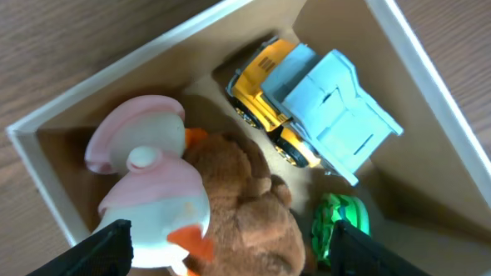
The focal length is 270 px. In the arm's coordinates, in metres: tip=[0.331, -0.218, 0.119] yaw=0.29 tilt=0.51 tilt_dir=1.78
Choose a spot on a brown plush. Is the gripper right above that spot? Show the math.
Brown plush: at (253, 230)
Where the gripper would land: (220, 204)
Gap right in the image ≈ 0.019 m
Gap up in the image ≈ -0.013 m
Image right, in the arm's axes = (cos(yaw), sin(yaw)) = (cos(0.29), sin(0.29)) = (0.958, 0.286)
Image up, in the arm's axes = (-sin(yaw), cos(yaw)) = (-0.286, 0.958)
Move = gap right × image right + gap up × image up = 0.019 × (0.958, 0.286) + (-0.013) × (-0.286, 0.958) = (0.022, -0.007) m
New position = tip + move = (0.331, -0.218) + (0.022, -0.007) = (0.353, -0.225) m
Length of the move = √(0.022² + (-0.007)²) = 0.023 m
Lined up (within 0.02 m)? 0.023 ≥ 0.02, so no
